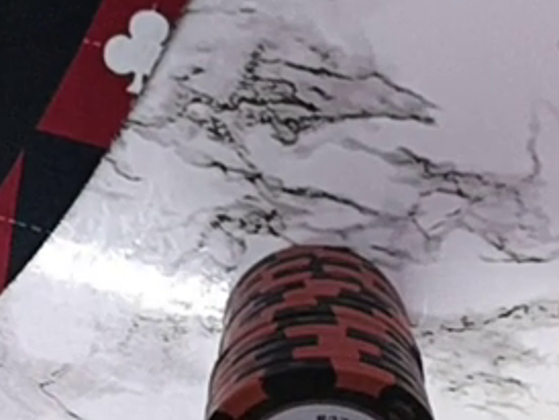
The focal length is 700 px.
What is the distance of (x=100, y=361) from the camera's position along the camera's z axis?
0.16m

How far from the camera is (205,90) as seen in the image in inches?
5.48

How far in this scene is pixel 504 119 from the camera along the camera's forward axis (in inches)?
5.53

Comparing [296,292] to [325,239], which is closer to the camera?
[296,292]

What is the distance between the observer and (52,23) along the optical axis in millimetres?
133

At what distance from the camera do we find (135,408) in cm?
16.4

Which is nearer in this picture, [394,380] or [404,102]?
[394,380]

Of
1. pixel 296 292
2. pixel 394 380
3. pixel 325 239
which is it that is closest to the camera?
pixel 394 380

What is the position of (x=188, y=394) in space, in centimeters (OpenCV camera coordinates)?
(-2.1, 4.4, 16.3)

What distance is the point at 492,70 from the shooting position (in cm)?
13.7

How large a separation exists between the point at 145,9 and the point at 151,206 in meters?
0.04

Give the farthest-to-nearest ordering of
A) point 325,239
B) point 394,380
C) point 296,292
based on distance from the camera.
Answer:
1. point 325,239
2. point 296,292
3. point 394,380

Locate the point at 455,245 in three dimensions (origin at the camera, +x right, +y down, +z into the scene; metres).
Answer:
(0.038, 0.008, 0.150)

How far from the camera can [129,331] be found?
15.7 centimetres

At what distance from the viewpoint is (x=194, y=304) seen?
0.15 metres

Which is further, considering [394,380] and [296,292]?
[296,292]

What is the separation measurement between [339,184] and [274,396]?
54 millimetres

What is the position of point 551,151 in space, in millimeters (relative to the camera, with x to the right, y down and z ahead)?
(58, -12, 143)

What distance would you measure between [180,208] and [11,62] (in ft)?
0.15

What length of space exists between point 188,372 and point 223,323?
0.02 metres

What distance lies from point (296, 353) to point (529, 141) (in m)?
0.07

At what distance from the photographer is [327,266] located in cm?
13.9
